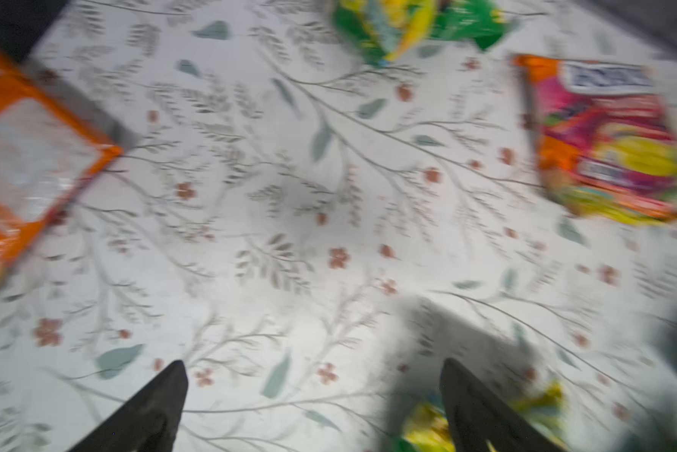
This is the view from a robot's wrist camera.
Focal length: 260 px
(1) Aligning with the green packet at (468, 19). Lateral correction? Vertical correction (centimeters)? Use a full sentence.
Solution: The alignment correction needed for the green packet at (468, 19) in the end effector's frame is 12.3 centimeters to the right and 13.4 centimeters up.
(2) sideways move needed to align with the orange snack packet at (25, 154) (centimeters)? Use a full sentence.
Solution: The arm's lateral step to align the jaws with the orange snack packet at (25, 154) is 19.4 centimeters to the left.
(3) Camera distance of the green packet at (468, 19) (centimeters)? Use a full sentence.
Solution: Along the camera's viewing axis, the green packet at (468, 19) is 20.0 centimeters out.
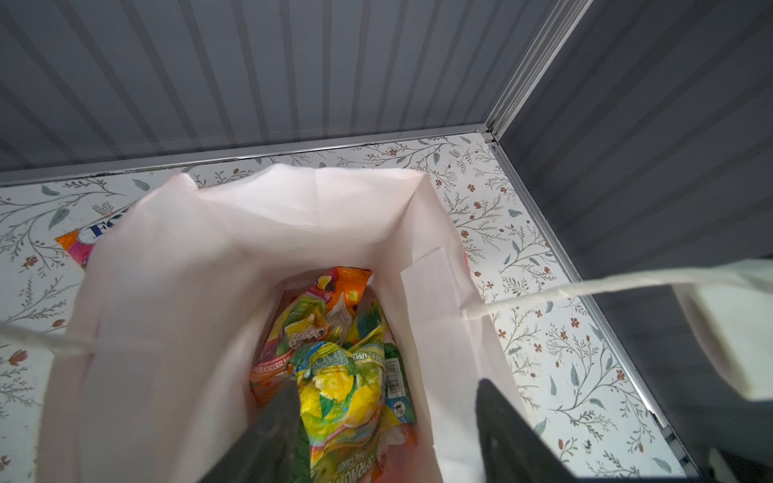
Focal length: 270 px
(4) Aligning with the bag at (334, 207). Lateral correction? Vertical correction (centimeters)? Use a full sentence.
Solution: The alignment correction needed for the bag at (334, 207) in the end effector's frame is 3.3 centimeters to the left and 2.7 centimeters up.
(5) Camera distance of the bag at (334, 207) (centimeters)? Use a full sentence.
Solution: Along the camera's viewing axis, the bag at (334, 207) is 17.5 centimeters out.
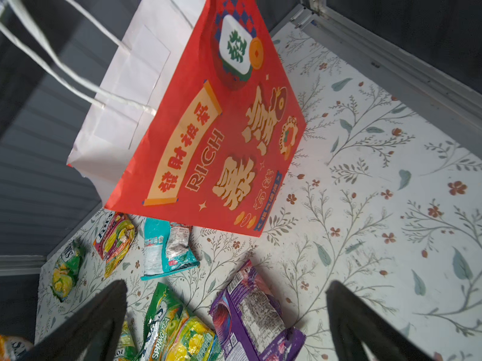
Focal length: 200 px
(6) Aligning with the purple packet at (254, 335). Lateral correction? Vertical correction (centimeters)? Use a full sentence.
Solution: The alignment correction needed for the purple packet at (254, 335) in the end effector's frame is 3.4 centimeters to the right and 21.1 centimeters down.
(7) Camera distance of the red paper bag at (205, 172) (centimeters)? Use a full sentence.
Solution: Along the camera's viewing axis, the red paper bag at (205, 172) is 20.0 centimeters out.
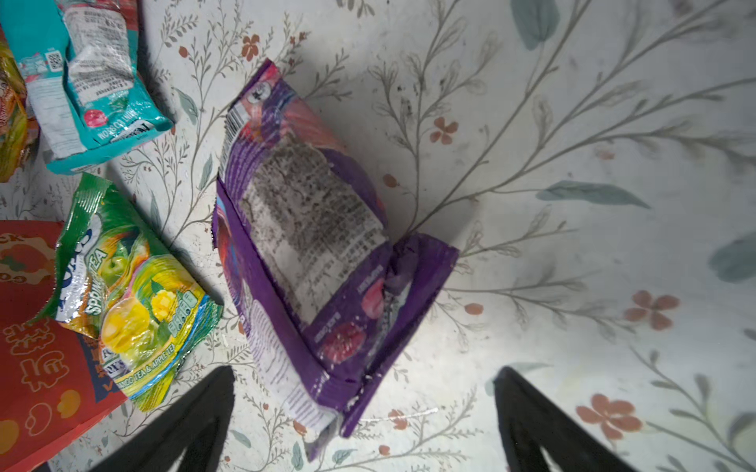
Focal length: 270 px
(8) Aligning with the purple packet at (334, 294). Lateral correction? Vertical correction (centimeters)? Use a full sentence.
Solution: The alignment correction needed for the purple packet at (334, 294) in the end effector's frame is 1.2 centimeters to the left and 2.7 centimeters up.
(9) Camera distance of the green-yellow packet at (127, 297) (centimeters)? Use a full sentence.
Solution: Along the camera's viewing axis, the green-yellow packet at (127, 297) is 21.4 centimeters out.
